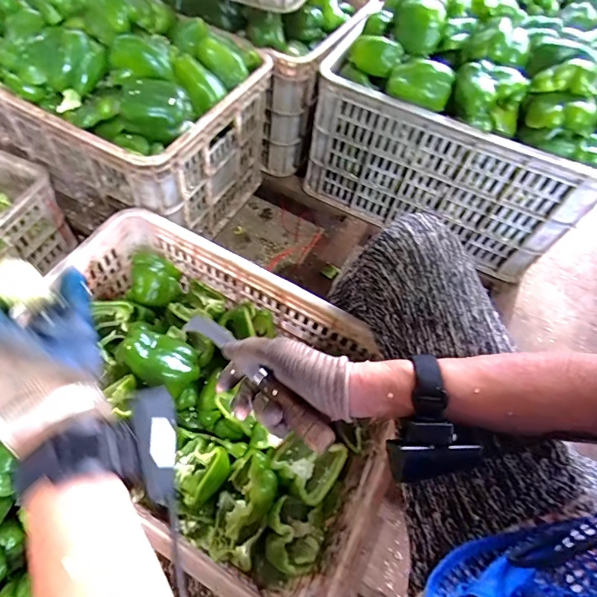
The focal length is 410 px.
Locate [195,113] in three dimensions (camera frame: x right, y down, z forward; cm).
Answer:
(-16.2, -29.1, 61.9)

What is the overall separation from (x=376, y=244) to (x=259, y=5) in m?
0.495

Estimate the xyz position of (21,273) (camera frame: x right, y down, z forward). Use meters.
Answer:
(-0.250, -0.022, 0.351)

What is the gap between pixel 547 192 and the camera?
0.695 metres

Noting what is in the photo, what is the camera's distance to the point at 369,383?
36.5cm

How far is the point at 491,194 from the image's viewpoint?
73.3 cm

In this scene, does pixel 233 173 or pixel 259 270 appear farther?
pixel 233 173

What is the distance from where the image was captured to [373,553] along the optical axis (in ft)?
2.265

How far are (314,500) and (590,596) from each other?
330 millimetres

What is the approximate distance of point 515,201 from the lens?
2.388 feet

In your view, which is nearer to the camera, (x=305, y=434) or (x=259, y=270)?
(x=305, y=434)

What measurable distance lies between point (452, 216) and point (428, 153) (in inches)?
5.63

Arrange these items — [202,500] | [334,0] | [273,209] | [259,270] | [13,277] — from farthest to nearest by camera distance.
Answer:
[273,209]
[334,0]
[259,270]
[202,500]
[13,277]

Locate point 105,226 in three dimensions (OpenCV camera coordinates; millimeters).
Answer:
(-297, -111, 604)

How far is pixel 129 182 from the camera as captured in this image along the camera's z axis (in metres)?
0.589

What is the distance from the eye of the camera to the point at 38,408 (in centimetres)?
25.6

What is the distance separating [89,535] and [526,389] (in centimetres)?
32.9

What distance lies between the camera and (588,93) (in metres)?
0.610

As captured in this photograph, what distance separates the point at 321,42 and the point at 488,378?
2.288 ft

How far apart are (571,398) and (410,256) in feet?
0.578

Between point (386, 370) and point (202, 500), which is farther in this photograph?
point (202, 500)

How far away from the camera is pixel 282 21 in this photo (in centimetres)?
71.2

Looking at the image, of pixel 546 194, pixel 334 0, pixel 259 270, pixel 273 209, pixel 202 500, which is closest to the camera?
pixel 202 500
